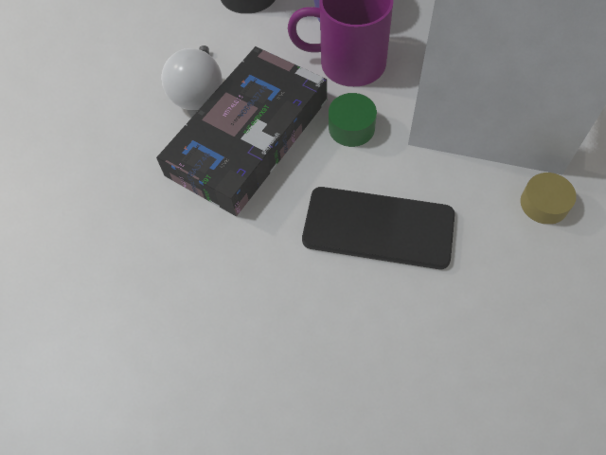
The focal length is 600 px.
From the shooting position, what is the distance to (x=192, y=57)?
2.106 ft

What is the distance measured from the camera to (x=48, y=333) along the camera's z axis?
1.880 ft

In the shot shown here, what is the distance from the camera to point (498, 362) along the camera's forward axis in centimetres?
54.2

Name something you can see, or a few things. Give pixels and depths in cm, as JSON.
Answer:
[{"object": "cylinder", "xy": [352, 119], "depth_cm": 64.1}, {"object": "mug", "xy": [347, 43], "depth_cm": 64.0}, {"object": "box", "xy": [243, 130], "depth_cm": 63.0}]

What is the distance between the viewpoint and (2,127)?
69.3 cm

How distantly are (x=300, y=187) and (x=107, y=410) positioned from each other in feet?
0.940

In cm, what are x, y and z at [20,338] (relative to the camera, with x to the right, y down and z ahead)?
(-26.8, 10.6, 57.2)

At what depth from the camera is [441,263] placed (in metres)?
0.581

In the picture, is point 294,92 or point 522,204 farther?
point 294,92

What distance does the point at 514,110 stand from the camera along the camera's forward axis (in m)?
0.567

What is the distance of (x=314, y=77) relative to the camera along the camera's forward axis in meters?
0.660

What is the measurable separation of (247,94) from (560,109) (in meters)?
0.315

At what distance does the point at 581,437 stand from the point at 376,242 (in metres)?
0.246

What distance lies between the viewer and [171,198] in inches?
25.11

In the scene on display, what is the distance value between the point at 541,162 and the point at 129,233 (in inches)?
16.99

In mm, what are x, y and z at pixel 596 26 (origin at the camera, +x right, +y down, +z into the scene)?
(226, -155, 464)

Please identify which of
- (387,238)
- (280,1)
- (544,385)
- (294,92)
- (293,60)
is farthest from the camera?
(280,1)

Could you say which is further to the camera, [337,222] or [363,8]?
[363,8]
